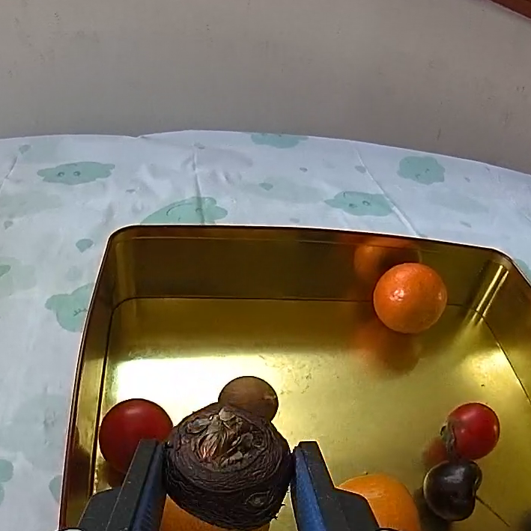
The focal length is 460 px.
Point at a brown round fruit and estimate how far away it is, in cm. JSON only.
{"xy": [246, 392], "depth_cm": 19.0}
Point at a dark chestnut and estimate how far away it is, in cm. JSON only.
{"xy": [450, 483], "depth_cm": 16.7}
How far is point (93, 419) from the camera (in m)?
0.180
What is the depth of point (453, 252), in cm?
24.6
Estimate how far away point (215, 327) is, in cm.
24.7
